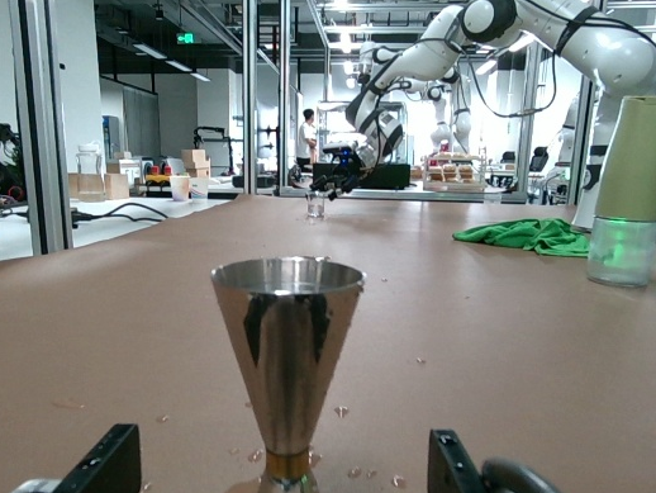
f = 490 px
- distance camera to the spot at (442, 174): 261 centimetres.
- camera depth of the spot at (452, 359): 38 centimetres.
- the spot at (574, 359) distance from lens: 39 centimetres.
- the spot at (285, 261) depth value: 17 centimetres.
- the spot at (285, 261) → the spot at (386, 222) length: 104 centimetres.
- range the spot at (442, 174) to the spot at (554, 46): 153 centimetres.
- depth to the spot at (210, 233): 98 centimetres.
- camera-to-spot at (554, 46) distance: 109 centimetres.
